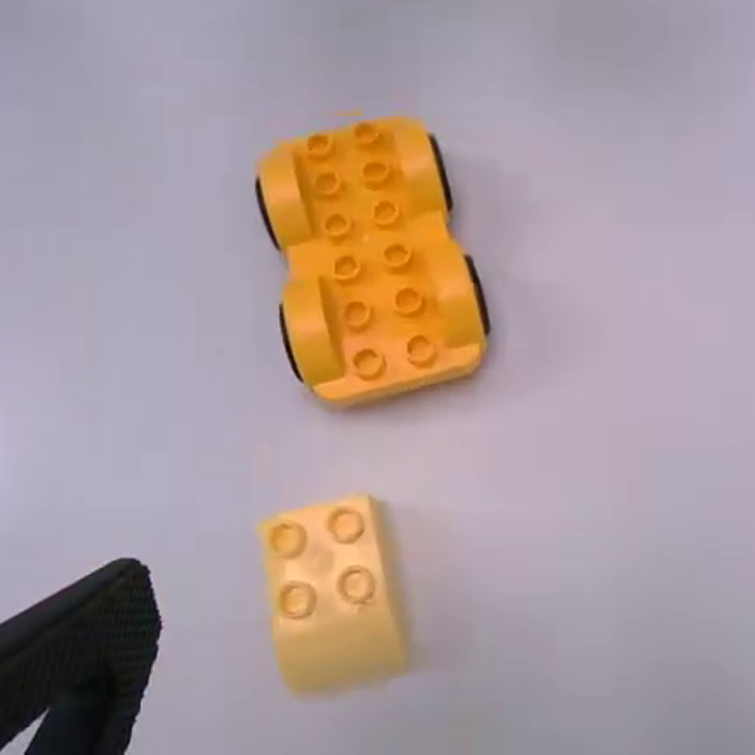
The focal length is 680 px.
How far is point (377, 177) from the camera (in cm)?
21.8
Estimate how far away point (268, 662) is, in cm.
19.1
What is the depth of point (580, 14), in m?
0.27
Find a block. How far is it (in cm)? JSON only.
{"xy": [328, 554], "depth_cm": 18.2}
